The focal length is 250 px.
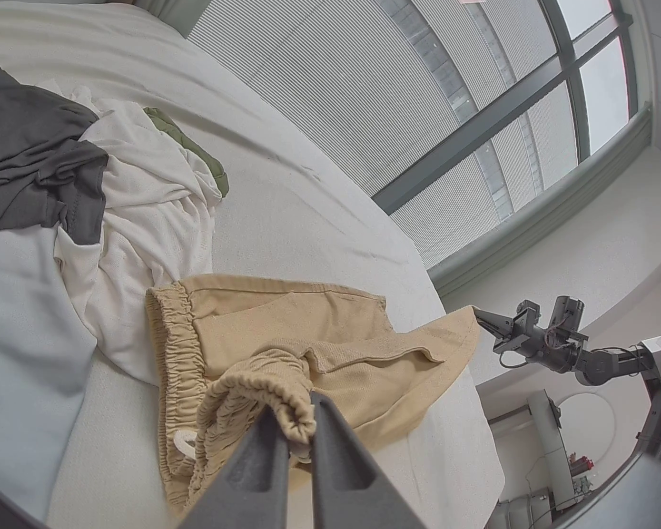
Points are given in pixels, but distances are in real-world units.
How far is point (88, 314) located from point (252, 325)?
0.144 meters

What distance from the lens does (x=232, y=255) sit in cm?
27.3

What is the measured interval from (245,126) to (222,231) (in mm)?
365

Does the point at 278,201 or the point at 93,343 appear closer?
the point at 93,343

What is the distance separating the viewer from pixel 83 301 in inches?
4.14

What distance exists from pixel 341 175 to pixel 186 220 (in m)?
0.962

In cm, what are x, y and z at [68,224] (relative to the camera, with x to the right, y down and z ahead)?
(-16.9, -2.8, 10.5)

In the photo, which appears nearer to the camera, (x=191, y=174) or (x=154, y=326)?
(x=154, y=326)

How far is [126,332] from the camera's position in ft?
0.420

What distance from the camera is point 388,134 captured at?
1232 millimetres

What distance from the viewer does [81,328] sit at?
0.100 meters

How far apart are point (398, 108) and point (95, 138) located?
1334 mm

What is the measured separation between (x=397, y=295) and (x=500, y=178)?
1323 millimetres

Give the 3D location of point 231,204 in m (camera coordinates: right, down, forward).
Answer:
(-0.137, -0.086, 0.323)

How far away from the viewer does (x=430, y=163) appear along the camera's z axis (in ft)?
4.371

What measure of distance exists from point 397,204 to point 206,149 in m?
1.255

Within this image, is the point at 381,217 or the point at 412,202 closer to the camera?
the point at 381,217

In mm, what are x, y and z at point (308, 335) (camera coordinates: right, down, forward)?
(-26, 87, 294)

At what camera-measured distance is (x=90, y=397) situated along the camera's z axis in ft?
0.321

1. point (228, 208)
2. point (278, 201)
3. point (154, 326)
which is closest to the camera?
point (154, 326)

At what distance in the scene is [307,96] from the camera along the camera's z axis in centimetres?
101.2

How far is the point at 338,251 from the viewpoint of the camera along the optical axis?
1.709 feet

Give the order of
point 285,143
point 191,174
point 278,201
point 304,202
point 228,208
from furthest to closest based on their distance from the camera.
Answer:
1. point 285,143
2. point 304,202
3. point 278,201
4. point 228,208
5. point 191,174
